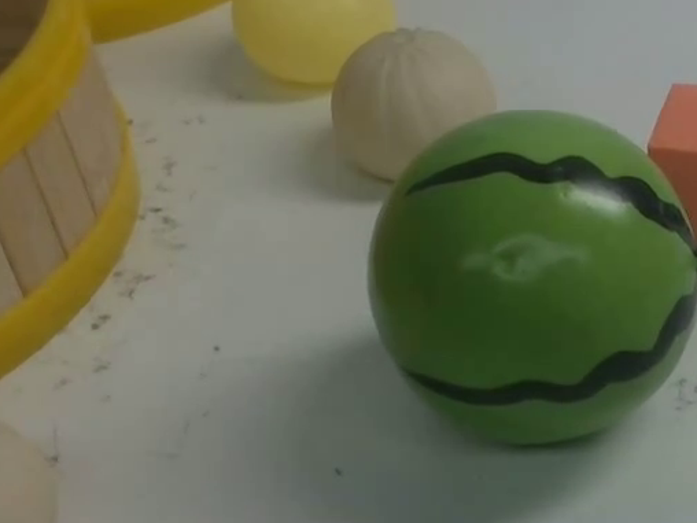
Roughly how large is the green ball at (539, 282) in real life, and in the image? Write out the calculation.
True size ~ 7.1 cm
Edge pixels: (438, 141), (631, 411)
Apparent size = sqrt((631 - 438)**2 + (411 - 141)**2) = 332 px
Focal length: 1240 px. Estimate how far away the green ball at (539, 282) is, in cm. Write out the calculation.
Depth = focal length * true size / apparent size = 1240 * 7.1 / 332 = 26.5 cm
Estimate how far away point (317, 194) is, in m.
0.380
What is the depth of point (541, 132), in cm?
25.9
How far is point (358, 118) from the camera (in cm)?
36.4
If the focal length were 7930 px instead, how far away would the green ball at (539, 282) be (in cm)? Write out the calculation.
Depth = focal length * true size / apparent size = 7930 * 7.1 / 332 = 169.6 cm
